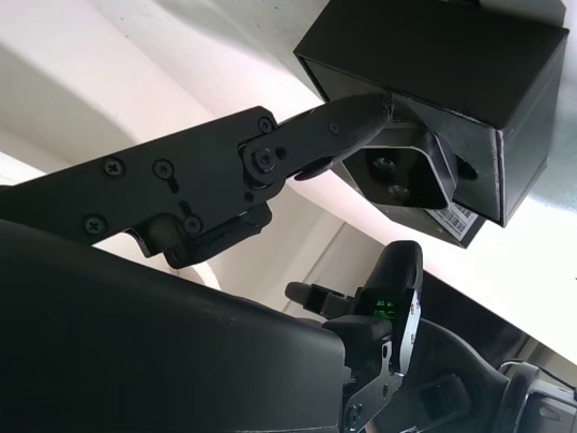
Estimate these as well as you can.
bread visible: False
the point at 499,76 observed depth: 125 millimeters
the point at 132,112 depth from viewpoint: 1095 millimeters
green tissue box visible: False
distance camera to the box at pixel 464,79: 130 millimeters
